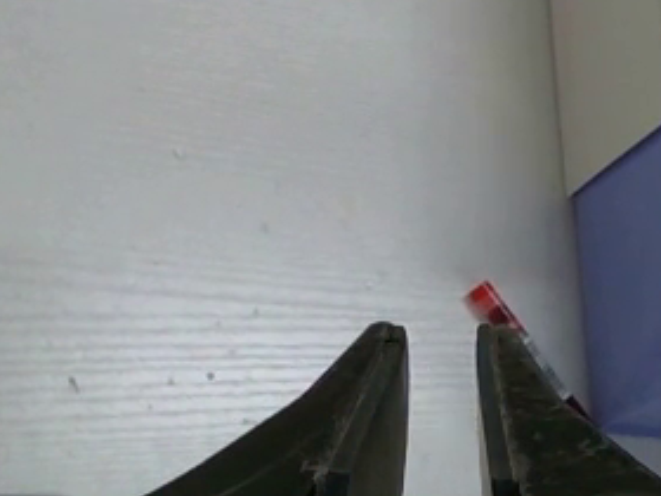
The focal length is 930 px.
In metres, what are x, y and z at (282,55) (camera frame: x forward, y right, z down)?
(0.391, -0.019, -0.080)

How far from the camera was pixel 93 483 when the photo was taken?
0.970ft

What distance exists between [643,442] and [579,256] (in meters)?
0.086

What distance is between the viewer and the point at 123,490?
29.8 centimetres

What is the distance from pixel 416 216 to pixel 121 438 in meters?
0.148

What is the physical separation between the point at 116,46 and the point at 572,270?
21.0cm

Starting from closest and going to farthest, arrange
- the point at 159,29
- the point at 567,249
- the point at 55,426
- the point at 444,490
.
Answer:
the point at 55,426 → the point at 444,490 → the point at 159,29 → the point at 567,249

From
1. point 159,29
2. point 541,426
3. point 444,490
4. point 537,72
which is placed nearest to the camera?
point 541,426

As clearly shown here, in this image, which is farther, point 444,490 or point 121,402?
point 444,490

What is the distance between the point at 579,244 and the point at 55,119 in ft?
0.728

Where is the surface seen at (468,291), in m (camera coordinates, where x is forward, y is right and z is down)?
(0.378, 0.057, 0.018)

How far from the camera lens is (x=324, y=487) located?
83mm

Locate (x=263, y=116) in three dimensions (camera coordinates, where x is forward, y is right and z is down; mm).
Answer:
(375, -25, -52)

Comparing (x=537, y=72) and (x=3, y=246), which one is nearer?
(x=3, y=246)

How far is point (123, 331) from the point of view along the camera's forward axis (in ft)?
1.046

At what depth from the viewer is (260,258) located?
349mm

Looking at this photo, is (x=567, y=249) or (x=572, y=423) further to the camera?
(x=567, y=249)

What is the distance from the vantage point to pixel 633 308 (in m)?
0.360

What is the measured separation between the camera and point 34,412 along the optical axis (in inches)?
11.75

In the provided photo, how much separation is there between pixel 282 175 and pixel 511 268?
0.344 ft

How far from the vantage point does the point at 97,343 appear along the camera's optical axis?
0.314 m

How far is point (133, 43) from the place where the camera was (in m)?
0.366

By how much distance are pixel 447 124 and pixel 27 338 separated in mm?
198
